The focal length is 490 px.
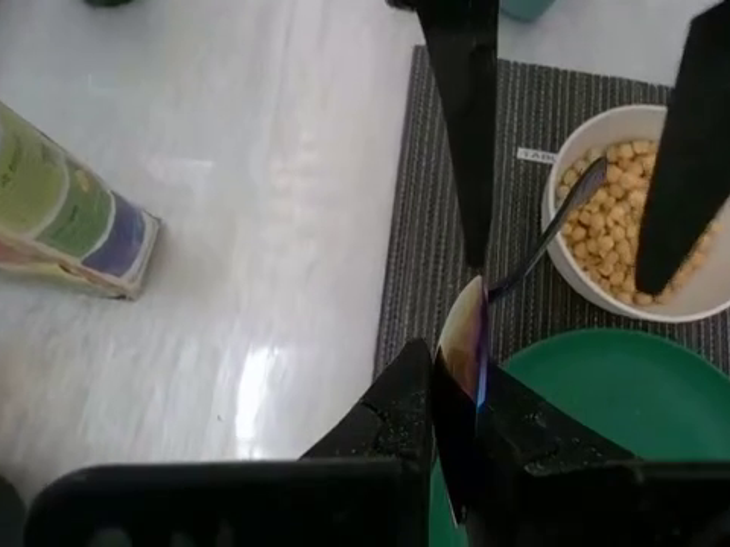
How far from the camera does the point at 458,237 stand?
0.376 meters

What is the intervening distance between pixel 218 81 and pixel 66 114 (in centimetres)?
11.6

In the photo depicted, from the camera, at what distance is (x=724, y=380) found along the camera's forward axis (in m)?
0.324

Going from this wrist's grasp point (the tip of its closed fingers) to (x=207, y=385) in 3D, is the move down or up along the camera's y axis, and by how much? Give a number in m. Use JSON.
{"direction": "down", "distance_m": 0.057}

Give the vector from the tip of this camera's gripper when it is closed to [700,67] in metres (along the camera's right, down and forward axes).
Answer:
(0.062, -0.068, 0.002)

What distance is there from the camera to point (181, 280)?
361 millimetres

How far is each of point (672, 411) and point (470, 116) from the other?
0.332 meters

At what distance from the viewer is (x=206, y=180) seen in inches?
14.96

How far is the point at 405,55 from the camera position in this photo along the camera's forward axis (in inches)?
16.25

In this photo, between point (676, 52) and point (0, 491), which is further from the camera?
point (676, 52)

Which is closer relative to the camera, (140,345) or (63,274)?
(63,274)

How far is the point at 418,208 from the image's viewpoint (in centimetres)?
38.0

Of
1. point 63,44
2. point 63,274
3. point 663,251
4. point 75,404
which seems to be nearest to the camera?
point 663,251

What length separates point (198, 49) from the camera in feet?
1.333

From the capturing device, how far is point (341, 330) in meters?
0.357

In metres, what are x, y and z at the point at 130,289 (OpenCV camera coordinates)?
(-0.157, 0.011, 0.337)

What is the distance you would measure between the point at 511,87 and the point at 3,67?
0.401 meters

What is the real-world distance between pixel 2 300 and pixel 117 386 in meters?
0.103

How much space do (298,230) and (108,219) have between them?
132 mm

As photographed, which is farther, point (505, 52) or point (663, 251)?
point (505, 52)

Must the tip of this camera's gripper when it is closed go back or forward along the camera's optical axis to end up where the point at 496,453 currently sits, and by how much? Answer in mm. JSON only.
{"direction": "back", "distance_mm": 43}

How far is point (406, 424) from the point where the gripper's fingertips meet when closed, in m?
0.043

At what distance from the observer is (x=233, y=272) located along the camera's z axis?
0.364 meters

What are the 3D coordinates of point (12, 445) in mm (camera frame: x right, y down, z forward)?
(-230, 113, 332)

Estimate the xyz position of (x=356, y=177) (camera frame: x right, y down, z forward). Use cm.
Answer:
(-0.6, -7.5, 38.5)

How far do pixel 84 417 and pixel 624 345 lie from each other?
14.75 inches

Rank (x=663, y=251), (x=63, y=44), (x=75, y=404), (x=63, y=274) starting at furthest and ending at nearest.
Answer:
(x=63, y=44) > (x=75, y=404) > (x=63, y=274) > (x=663, y=251)
